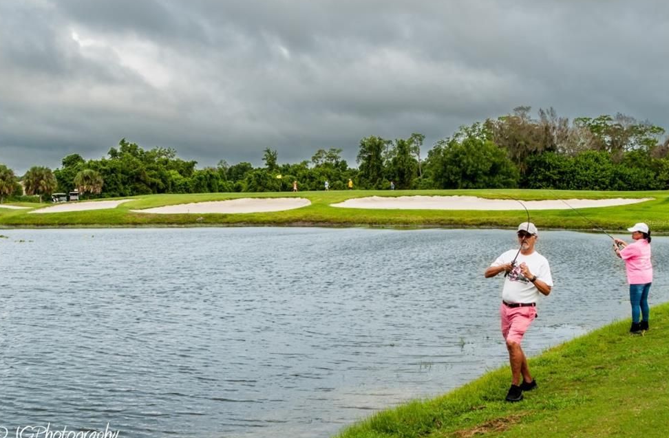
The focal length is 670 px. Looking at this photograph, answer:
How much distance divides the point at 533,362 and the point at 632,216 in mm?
40166

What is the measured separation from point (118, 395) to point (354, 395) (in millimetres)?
4129

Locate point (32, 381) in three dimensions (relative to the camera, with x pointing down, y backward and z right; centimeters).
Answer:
(305, -1245, -566)

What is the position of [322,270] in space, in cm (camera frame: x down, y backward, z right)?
(215, -2780, -50)

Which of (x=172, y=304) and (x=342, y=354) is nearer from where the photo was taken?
(x=342, y=354)

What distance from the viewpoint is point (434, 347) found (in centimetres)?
1470

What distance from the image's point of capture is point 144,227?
57674 millimetres

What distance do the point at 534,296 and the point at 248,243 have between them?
32.0 meters

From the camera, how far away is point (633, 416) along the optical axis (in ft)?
26.6

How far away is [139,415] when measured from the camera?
10.7 meters

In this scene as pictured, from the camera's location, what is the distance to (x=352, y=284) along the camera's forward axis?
2407 cm

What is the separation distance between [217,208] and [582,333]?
5314 cm

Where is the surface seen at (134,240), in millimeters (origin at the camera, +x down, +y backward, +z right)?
(1439, -44865, -13468)

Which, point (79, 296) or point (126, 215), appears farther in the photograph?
point (126, 215)

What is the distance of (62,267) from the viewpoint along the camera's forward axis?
30.0m

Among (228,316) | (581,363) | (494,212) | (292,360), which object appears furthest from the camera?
(494,212)

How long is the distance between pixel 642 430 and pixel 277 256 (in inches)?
1044

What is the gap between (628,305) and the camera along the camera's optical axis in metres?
19.3

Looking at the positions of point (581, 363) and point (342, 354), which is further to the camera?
point (342, 354)

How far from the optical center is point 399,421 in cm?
926

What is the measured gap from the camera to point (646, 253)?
13.8m

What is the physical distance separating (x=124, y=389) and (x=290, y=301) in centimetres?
909

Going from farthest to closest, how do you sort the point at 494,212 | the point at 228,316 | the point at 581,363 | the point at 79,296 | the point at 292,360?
the point at 494,212, the point at 79,296, the point at 228,316, the point at 292,360, the point at 581,363
